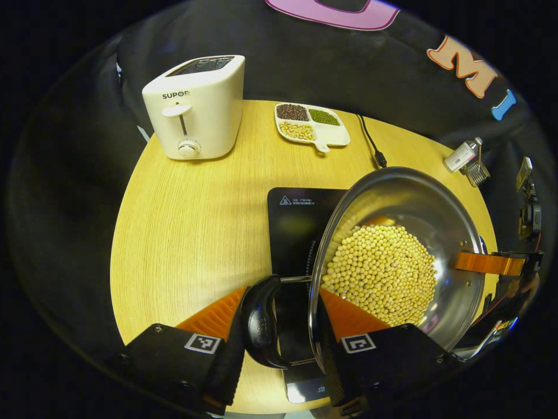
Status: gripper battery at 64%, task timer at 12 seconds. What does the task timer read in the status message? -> The task timer reads 12 seconds.
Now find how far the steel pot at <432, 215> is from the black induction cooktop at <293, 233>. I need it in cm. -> 18.0 cm
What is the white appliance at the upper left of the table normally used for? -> It is normally used for toasting slices of bread.
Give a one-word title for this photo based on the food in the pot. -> Beans
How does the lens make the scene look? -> Curved, with dark corners
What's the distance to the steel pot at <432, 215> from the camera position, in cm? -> 17.5 cm
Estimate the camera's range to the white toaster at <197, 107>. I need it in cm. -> 17.7 cm
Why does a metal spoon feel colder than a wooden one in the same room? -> Metal conducts heat away from your hand faster than wood does.
